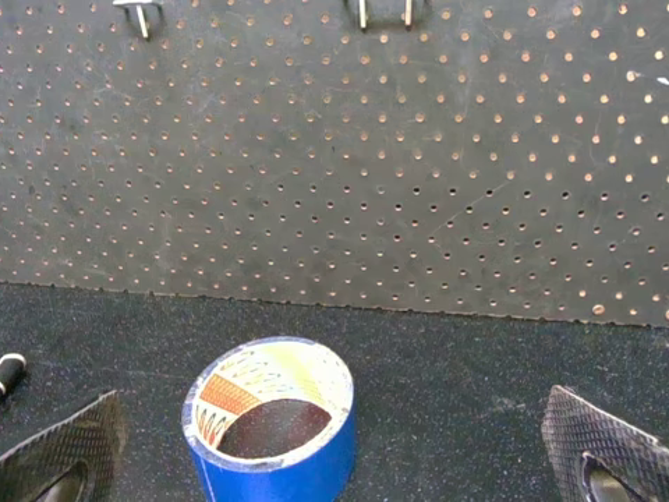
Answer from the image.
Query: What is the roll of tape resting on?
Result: A dark, speckled surface
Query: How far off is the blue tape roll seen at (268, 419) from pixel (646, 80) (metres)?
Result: 0.316 metres
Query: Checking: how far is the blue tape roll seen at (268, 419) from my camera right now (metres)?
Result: 0.291 metres
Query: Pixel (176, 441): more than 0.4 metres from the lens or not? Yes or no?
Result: No
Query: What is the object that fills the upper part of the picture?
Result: A dark pegboard
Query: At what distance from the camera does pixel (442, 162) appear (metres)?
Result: 0.323 metres
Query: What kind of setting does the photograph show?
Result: The photograph shows a workbench-like area with a dark surface in front of a perforated panel.
